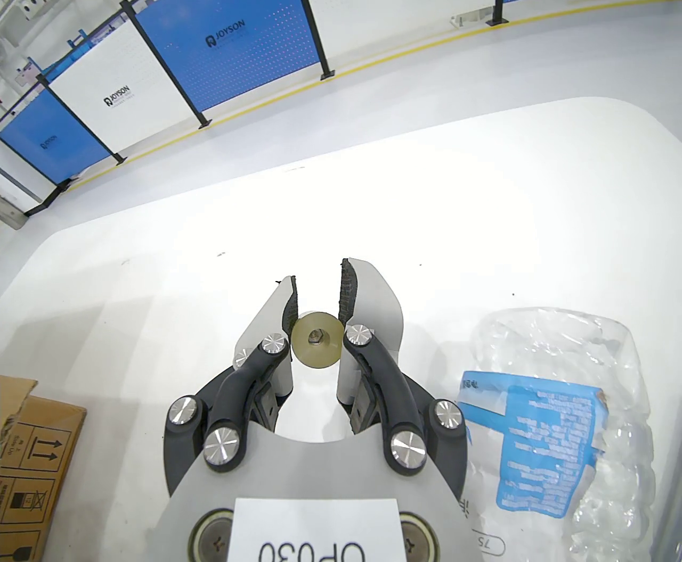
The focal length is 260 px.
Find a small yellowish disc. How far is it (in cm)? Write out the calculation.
Position in the image: (315, 346)
Opposite edges: (312, 368), (320, 312)
Apparent span = sqrt((320 - 312)^2 + (368 - 312)^2) = 57 px
Actual span ≈ 2.5 cm
Depth = focal length * actual span / apparent span = 260 * 2.5 / 57 = 11.4 cm
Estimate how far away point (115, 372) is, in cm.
24.4
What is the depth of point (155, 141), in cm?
274.9
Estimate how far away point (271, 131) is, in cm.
199.4
